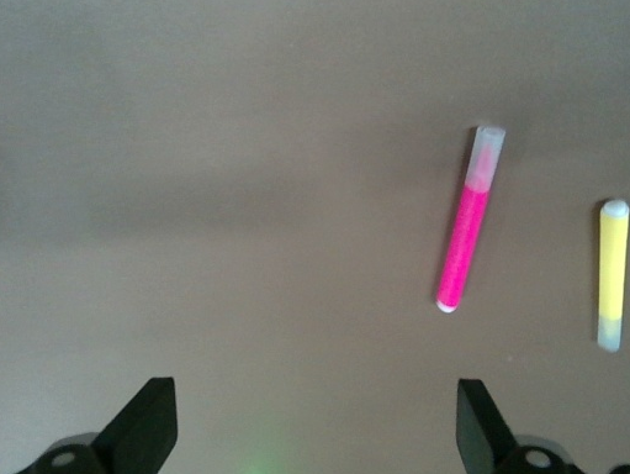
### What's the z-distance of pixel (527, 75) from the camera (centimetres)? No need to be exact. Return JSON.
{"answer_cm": 24}

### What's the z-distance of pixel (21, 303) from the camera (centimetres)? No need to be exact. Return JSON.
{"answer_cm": 35}

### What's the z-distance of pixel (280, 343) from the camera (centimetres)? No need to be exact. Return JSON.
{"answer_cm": 37}

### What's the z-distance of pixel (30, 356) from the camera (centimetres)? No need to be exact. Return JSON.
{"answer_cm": 38}

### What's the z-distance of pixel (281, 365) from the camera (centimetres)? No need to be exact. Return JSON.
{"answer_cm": 38}

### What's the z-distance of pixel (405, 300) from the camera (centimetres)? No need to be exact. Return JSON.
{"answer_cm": 34}

